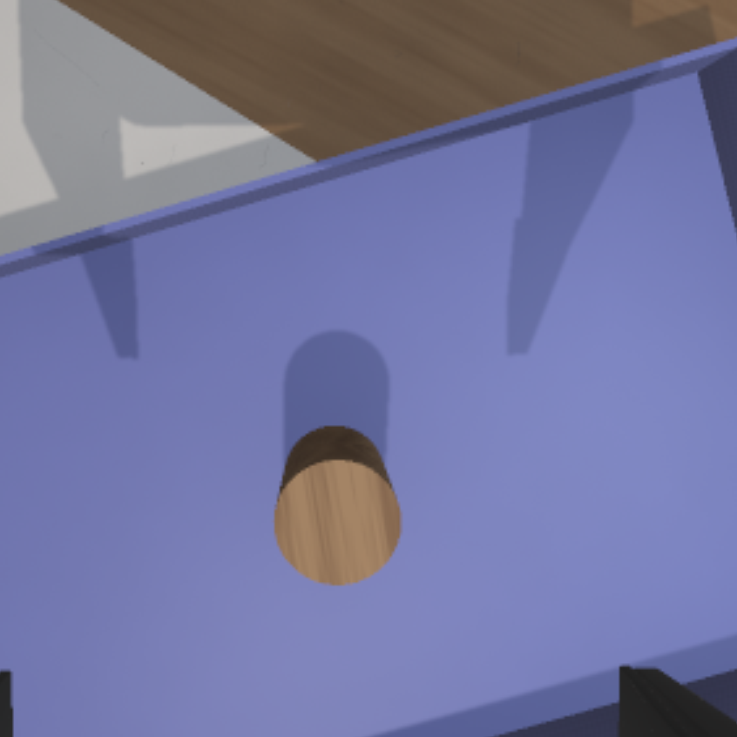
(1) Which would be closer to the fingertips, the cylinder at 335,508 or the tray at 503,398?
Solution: The cylinder
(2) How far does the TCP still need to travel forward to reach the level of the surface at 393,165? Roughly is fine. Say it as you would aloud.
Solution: One hundred seven millimetres
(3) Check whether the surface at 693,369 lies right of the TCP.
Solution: Yes
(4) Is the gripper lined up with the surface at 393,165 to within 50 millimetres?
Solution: No
